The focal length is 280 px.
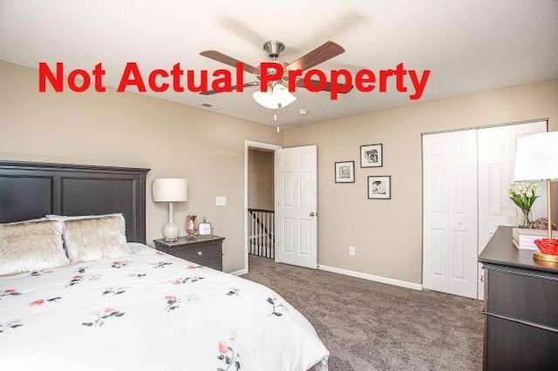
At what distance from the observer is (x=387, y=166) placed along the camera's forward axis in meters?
4.00

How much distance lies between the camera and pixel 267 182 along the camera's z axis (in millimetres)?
7145

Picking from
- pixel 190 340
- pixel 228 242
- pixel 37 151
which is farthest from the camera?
pixel 228 242

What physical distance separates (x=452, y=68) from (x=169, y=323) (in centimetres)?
301

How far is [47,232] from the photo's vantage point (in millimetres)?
2158

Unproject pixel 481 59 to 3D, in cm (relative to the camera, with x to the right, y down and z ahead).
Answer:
(174, -108, 245)

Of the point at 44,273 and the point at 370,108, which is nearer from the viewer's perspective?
the point at 44,273

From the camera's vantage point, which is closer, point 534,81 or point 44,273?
point 44,273

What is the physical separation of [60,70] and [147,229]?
1779 mm

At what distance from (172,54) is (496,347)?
2889 millimetres

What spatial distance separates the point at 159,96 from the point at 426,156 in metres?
3.40

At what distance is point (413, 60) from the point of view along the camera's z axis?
247 cm

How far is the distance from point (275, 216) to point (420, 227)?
2.39 m

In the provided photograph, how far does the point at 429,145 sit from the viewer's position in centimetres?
366

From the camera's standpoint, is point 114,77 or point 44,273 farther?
point 114,77

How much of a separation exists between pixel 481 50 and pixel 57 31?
10.5ft

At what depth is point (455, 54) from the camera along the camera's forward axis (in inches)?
92.8

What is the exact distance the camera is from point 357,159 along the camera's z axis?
4285 millimetres

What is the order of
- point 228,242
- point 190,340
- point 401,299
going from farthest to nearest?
point 228,242 > point 401,299 > point 190,340

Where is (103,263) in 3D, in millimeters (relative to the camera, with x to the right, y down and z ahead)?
(-1318, 586, 2139)

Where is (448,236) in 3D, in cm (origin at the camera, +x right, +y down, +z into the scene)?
(210, 63, 352)

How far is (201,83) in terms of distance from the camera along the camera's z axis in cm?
290

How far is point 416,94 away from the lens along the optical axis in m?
3.36
